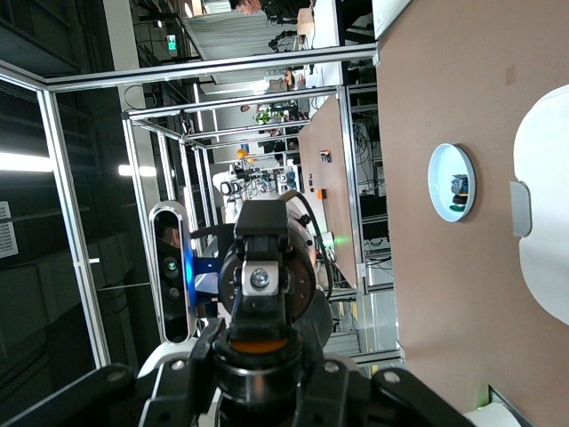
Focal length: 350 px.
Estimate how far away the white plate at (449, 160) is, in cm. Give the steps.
Actual size ≈ 17.3 cm
Edge pixels: (451, 145), (451, 221)
Apparent size = 221 - 145 = 76 px
Depth = focal length * actual size / apparent size = 350 * 17.3 / 76 = 79.7 cm
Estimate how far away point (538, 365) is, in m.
0.60
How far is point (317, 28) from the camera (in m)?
2.40
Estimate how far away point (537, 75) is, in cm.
52.3
